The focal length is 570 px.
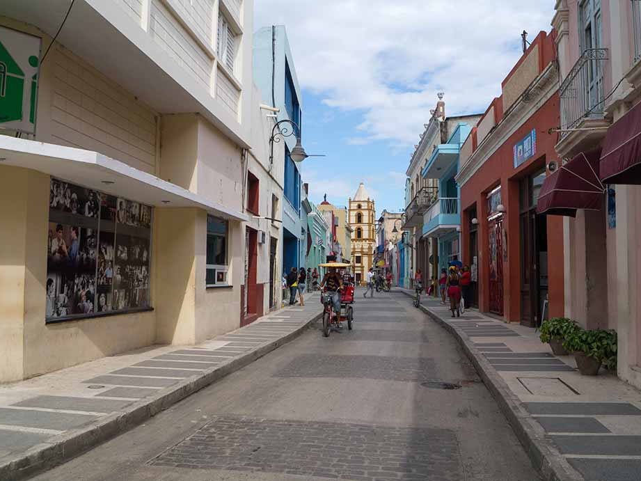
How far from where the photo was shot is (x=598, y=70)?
337 inches

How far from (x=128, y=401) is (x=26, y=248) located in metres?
2.62

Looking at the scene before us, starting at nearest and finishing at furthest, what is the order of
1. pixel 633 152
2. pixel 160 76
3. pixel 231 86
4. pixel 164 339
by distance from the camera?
pixel 633 152
pixel 160 76
pixel 164 339
pixel 231 86

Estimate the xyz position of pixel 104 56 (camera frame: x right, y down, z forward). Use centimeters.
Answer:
(-331, -282, 875)

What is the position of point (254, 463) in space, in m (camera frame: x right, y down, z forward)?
(-0.56, 1.90, 4.84)

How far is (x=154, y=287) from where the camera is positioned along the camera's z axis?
11.6 meters

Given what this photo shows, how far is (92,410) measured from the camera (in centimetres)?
614

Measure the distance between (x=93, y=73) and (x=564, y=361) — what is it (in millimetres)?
8964

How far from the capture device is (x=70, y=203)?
8703 mm

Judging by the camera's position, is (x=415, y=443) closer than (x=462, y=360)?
Yes

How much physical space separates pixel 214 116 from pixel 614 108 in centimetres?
780

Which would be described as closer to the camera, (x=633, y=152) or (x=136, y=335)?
(x=633, y=152)

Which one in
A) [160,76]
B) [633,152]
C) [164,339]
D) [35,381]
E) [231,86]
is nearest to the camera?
[633,152]

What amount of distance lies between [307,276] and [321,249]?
1432cm

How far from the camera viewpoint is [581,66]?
8872 millimetres

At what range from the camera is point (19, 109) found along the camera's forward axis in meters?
7.38

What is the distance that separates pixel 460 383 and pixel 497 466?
372 cm

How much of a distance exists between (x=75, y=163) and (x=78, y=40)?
2.15 metres

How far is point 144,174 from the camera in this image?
341 inches

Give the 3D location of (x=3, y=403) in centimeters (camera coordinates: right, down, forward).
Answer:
(-351, 181, 636)

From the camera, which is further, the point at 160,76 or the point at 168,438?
the point at 160,76

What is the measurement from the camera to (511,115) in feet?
49.0

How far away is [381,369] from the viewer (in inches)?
376
